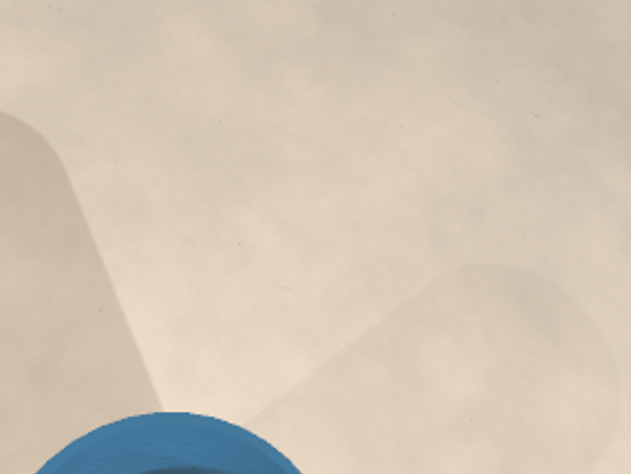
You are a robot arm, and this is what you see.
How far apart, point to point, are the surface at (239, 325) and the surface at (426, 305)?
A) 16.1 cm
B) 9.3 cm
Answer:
B) 9.3 cm
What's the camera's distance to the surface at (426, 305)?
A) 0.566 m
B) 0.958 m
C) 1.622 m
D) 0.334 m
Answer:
D) 0.334 m
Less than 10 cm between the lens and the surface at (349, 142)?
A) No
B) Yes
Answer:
A) No
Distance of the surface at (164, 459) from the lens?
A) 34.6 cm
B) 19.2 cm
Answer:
B) 19.2 cm
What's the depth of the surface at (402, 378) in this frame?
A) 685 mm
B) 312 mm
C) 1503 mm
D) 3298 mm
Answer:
B) 312 mm
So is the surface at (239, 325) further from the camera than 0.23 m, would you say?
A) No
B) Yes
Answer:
B) Yes
